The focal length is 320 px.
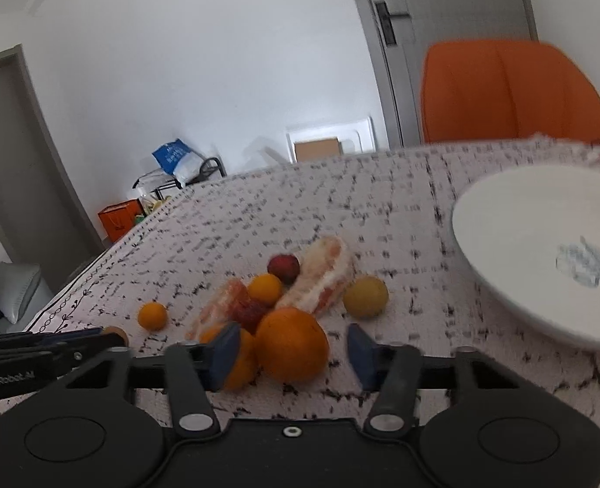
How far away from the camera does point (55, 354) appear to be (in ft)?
0.439

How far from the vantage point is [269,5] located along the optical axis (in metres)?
1.350

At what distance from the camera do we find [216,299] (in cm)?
22.6

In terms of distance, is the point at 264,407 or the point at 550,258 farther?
the point at 550,258

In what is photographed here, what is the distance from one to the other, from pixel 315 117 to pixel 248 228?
147.7cm

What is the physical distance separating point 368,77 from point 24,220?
101.48 inches

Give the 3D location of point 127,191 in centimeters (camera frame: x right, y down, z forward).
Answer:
(-134.1, -42.0, 226.6)

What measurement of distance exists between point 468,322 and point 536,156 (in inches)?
11.59

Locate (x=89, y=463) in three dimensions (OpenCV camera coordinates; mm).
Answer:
(-35, 37, 36)

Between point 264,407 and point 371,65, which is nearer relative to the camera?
point 264,407

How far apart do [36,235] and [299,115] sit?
2.180m

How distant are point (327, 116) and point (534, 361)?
1.678m

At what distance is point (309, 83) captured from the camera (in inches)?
61.38

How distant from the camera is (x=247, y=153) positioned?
188.5 cm

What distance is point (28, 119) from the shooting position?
70.34 inches

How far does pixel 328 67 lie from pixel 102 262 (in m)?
1.490

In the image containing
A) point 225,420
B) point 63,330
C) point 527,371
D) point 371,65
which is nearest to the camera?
point 527,371

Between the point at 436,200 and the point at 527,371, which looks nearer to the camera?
the point at 527,371

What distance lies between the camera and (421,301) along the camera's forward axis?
19.8cm

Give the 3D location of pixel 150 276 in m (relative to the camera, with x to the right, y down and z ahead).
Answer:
(-0.154, 0.033, 0.310)

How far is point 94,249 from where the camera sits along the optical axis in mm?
2469

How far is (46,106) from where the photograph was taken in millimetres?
1929

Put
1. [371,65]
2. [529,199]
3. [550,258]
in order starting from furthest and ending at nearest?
[371,65] > [529,199] > [550,258]
